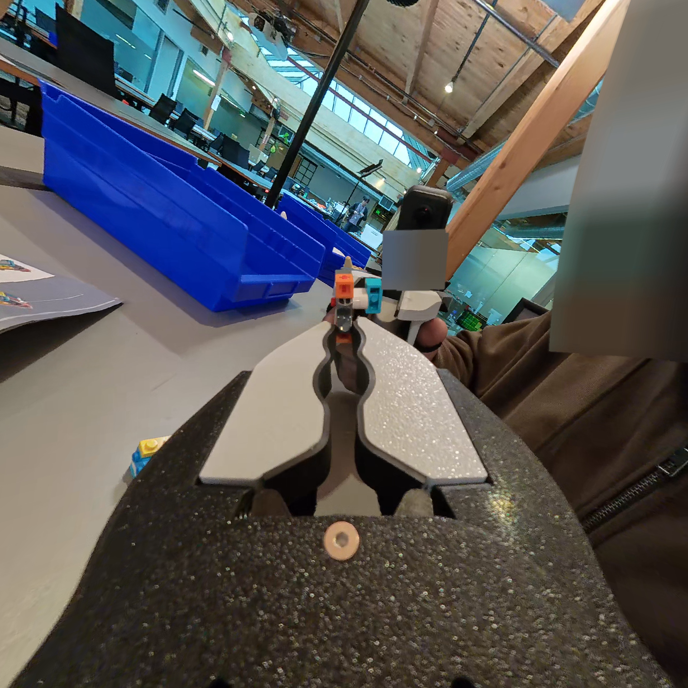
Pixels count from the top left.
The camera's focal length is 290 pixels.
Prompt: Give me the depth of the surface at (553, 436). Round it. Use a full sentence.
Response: By my estimate, the surface at (553, 436) is 10 in from the camera.

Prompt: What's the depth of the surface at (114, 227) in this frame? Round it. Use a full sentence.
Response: The range from the camera to the surface at (114, 227) is 13 in.

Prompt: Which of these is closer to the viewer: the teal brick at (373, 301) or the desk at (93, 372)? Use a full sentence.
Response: Between the teal brick at (373, 301) and the desk at (93, 372), the one that comes first in depth is the teal brick.

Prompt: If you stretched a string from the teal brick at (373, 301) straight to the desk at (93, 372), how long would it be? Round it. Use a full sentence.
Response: From the teal brick at (373, 301) to the desk at (93, 372) it is 7 in.

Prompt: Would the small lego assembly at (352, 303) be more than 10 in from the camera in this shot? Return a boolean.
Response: False

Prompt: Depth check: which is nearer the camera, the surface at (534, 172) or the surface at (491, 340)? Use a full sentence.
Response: For the surface at (534, 172) versus the surface at (491, 340), closer to the camera is the surface at (491, 340).

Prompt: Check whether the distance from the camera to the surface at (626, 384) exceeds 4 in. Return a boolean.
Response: True

